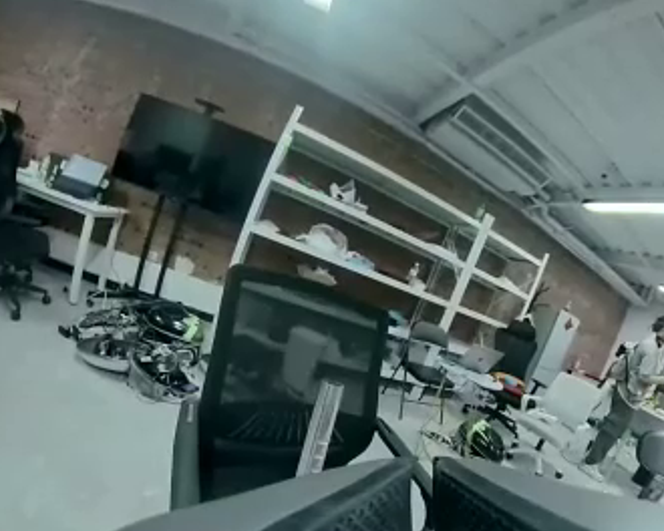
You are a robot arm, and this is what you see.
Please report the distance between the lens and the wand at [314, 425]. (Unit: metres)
Approximately 0.39 metres.
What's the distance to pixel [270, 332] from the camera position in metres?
That's 0.80 metres.
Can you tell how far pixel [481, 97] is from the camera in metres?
Roughly 2.32 metres from the viewpoint.
